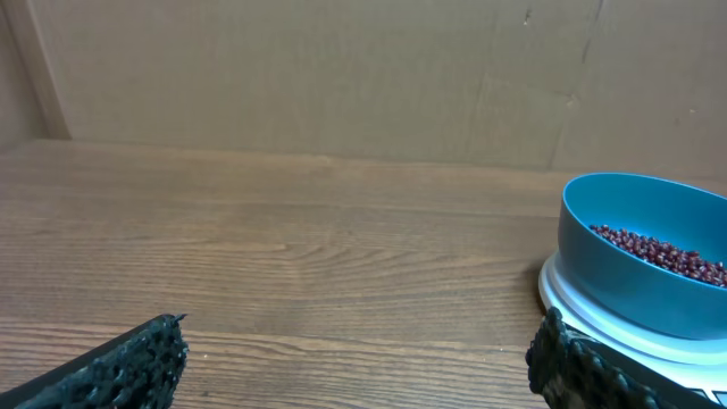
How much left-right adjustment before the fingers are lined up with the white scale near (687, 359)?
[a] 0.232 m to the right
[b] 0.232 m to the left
[a]
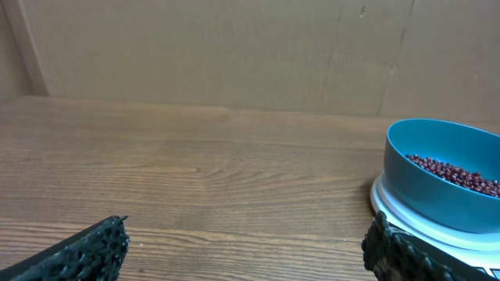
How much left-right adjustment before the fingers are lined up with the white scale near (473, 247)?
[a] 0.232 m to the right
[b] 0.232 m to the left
[a]
